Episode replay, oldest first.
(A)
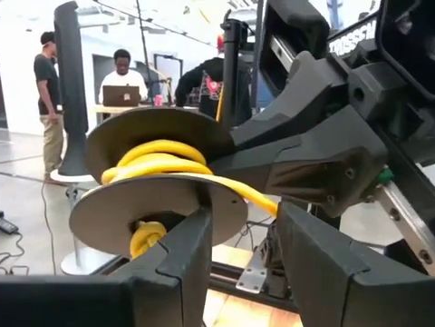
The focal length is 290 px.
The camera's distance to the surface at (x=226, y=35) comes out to 95.3 cm.
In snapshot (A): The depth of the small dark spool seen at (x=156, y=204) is 10.5 cm.
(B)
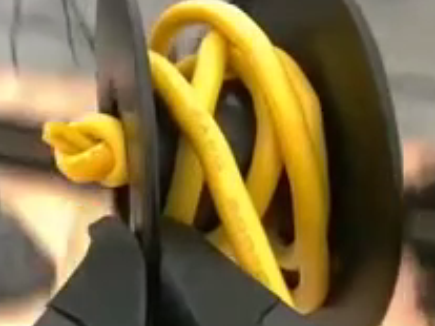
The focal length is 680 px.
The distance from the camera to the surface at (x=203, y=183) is 10.8 cm.
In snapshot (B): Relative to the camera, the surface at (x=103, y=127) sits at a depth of 11.5 cm.
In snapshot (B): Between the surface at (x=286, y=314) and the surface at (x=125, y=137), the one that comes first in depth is the surface at (x=286, y=314).
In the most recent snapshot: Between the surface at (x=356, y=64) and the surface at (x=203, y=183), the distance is 3.3 cm.
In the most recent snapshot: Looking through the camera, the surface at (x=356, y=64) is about 11.8 cm away.
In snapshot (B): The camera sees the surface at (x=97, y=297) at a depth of 7.6 cm.
